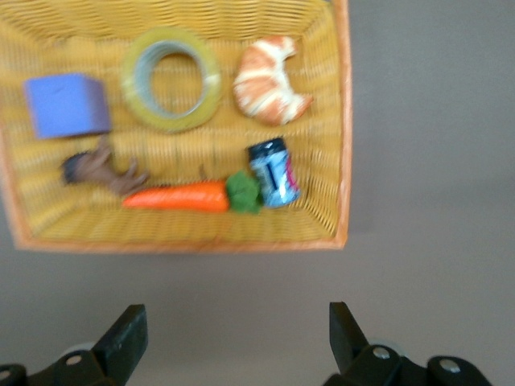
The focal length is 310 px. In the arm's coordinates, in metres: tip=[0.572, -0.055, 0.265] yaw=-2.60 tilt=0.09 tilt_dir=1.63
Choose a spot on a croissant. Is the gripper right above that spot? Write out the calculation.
Croissant: pixel (265, 96)
Where the gripper would land: (256, 206)
Offset right in the picture ~ 0.012 m
Offset up in the picture ~ 0.130 m
Picture right, in the arm's axes = (cos(yaw), sin(yaw)) = (cos(-2.60), sin(-2.60)) = (-0.857, -0.516)
Picture up, in the arm's axes = (-sin(yaw), cos(yaw)) = (0.516, -0.857)
Move = offset right * picture right + offset up * picture up = 0.012 * (-0.857, -0.516) + 0.130 * (0.516, -0.857) = (0.057, -0.118) m
New position = tip + move = (0.572, -0.055) + (0.057, -0.118) = (0.629, -0.173) m
Distance to move = sqrt(0.057**2 + (-0.118)**2) = 0.131 m
Lined up (within 0.02 m)? 0.131 >= 0.02, so no
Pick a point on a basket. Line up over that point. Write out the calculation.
Basket: pixel (49, 36)
Where the gripper would land: (256, 206)
Offset right in the picture ~ -0.249 m
Offset up in the picture ~ 0.207 m
Picture right, in the arm's axes = (cos(yaw), sin(yaw)) = (cos(-2.60), sin(-2.60)) = (-0.857, -0.516)
Picture up, in the arm's axes = (-sin(yaw), cos(yaw)) = (0.516, -0.857)
Move = offset right * picture right + offset up * picture up = -0.249 * (-0.857, -0.516) + 0.207 * (0.516, -0.857) = (0.320, -0.049) m
New position = tip + move = (0.572, -0.055) + (0.320, -0.049) = (0.892, -0.104) m
Distance to move = sqrt(0.320**2 + (-0.049)**2) = 0.324 m
Lined up before moving (within 0.02 m)? 0.324 >= 0.02, so no
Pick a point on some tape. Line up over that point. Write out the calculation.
Tape: pixel (162, 42)
Where the gripper would land: (256, 206)
Offset right in the picture ~ -0.101 m
Offset up in the picture ~ 0.189 m
Picture right, in the arm's axes = (cos(yaw), sin(yaw)) = (cos(-2.60), sin(-2.60)) = (-0.857, -0.516)
Picture up, in the arm's axes = (-sin(yaw), cos(yaw)) = (0.516, -0.857)
Move = offset right * picture right + offset up * picture up = -0.101 * (-0.857, -0.516) + 0.189 * (0.516, -0.857) = (0.184, -0.110) m
New position = tip + move = (0.572, -0.055) + (0.184, -0.110) = (0.756, -0.165) m
Distance to move = sqrt(0.184**2 + (-0.110)**2) = 0.214 m
Lined up before moving (within 0.02 m)? 0.214 >= 0.02, so no
